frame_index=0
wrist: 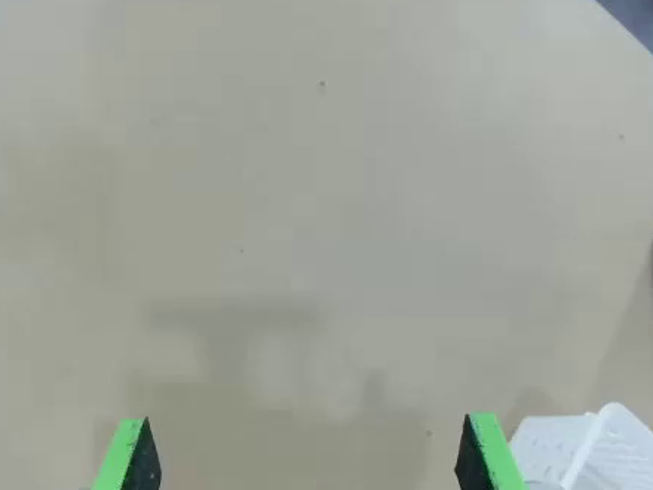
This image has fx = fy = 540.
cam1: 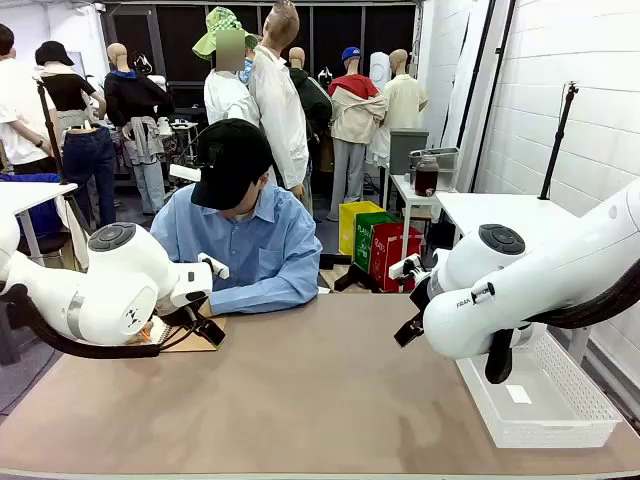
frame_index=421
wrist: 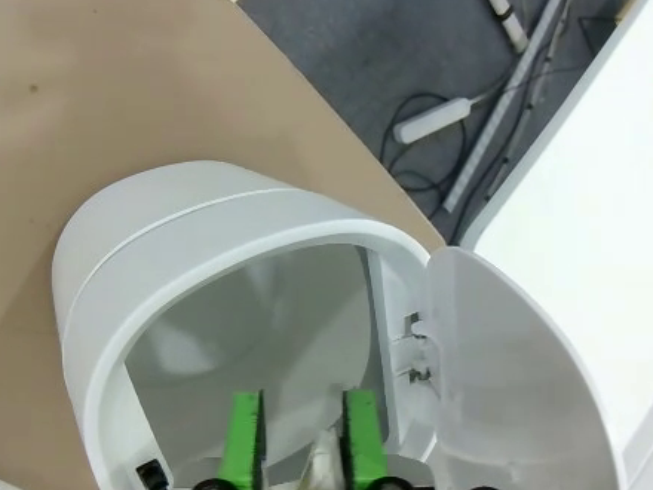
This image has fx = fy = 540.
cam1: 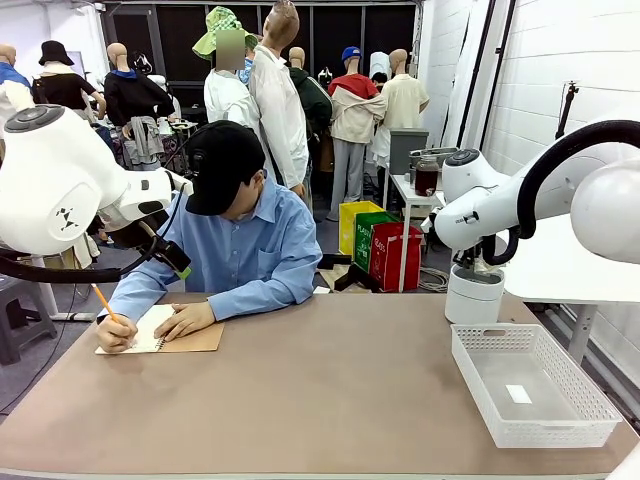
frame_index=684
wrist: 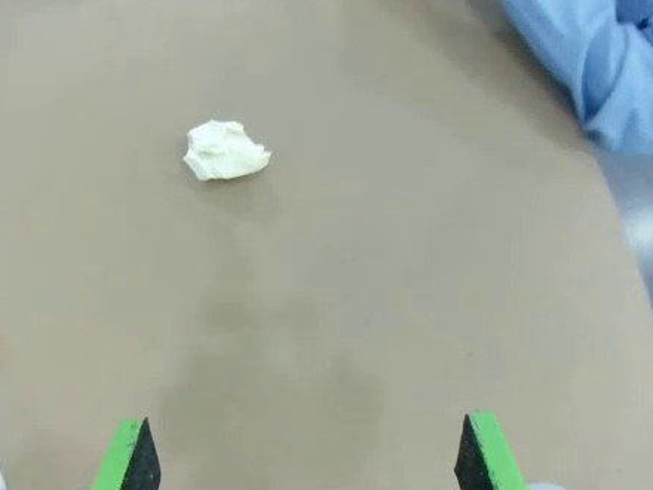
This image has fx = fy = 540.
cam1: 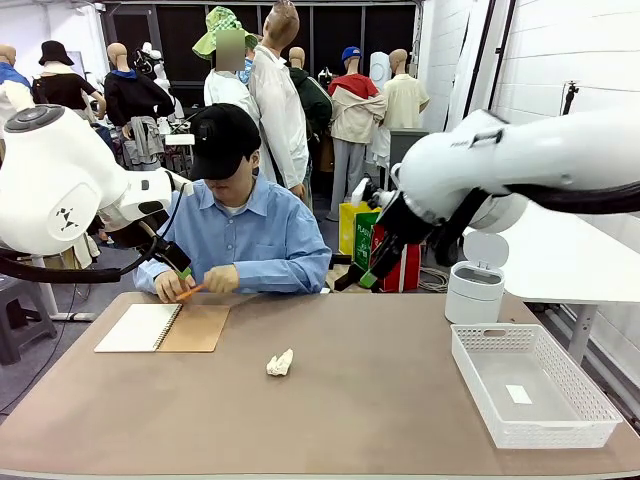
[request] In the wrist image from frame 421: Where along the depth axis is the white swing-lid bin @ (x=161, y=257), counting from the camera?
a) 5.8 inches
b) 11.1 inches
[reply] a
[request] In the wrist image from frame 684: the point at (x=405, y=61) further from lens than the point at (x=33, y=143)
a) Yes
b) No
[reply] a
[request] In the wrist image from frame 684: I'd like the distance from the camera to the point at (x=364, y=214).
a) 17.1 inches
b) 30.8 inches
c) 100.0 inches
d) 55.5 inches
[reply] a
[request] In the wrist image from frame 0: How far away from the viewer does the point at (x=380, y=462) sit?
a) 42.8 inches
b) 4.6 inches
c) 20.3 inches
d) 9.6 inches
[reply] d
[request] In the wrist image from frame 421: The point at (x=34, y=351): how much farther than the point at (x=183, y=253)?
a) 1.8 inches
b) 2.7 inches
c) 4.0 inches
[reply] c
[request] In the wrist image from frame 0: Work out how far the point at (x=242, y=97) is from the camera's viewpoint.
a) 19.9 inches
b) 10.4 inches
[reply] b
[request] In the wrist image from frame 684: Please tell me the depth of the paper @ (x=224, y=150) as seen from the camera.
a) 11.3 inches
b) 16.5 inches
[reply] b
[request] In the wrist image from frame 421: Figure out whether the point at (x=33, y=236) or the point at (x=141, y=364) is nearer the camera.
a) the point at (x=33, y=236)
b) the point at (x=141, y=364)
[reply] a
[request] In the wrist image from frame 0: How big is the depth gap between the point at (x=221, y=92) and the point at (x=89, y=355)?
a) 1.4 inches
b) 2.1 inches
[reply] a
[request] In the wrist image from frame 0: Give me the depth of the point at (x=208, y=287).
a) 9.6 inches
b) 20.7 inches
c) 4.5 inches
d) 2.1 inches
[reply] a
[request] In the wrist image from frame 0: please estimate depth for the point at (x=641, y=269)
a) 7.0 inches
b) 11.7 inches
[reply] b
